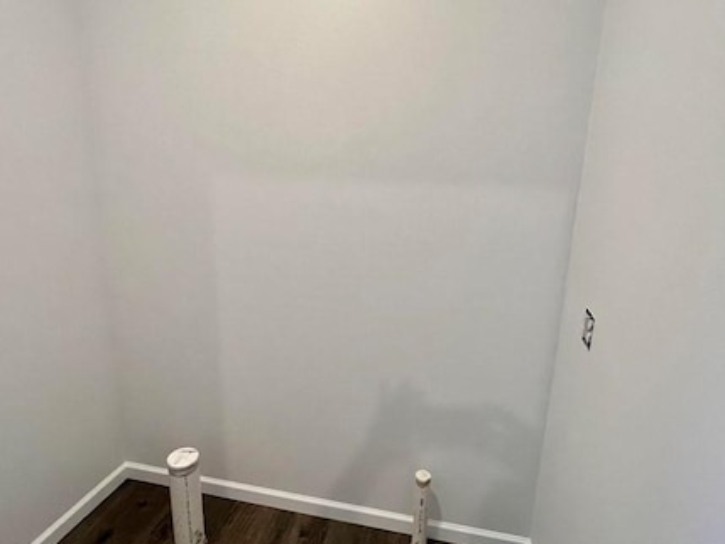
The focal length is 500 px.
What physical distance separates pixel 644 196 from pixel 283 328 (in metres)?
1.32

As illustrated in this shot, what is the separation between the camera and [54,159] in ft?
5.77

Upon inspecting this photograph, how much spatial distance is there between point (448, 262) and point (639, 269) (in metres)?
0.72

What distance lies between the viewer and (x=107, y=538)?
198 cm

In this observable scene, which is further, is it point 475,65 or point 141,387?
point 141,387

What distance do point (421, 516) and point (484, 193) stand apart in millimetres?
1228

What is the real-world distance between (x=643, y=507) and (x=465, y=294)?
89 cm

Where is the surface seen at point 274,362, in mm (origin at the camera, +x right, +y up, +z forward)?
(-350, -360, 1976)

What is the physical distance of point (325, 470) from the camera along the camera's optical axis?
206 cm

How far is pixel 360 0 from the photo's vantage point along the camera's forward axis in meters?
1.56

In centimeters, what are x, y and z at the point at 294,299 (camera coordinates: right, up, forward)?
(-26, -11, 189)

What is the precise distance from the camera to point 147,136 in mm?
1850

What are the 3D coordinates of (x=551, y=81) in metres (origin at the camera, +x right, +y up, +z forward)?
(0.58, 0.58, 1.51)

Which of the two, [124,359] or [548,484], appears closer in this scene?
[548,484]

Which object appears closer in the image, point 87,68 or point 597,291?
point 597,291

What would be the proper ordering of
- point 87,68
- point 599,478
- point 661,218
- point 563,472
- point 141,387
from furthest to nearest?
1. point 141,387
2. point 87,68
3. point 563,472
4. point 599,478
5. point 661,218

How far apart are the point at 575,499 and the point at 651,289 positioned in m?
0.72

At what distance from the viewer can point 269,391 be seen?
202cm

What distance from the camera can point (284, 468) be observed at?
211 cm

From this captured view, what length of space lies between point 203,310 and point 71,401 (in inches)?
24.4

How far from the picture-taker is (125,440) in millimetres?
2284

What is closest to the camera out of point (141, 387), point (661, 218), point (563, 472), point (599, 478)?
point (661, 218)

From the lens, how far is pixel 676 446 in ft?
2.77
